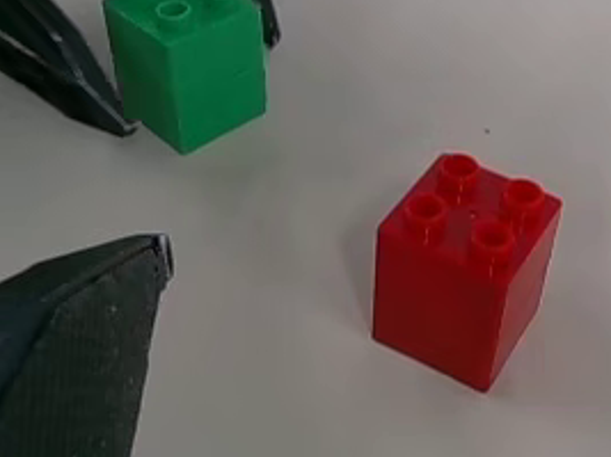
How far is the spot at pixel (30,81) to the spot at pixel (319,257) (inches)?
Around 3.6 in.
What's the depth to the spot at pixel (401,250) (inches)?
Around 7.6 in.
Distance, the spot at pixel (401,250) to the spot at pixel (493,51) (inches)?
Around 5.4 in.
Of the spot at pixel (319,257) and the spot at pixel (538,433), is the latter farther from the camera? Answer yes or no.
No.
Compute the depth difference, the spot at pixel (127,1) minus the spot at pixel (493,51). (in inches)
Around -2.1 in.
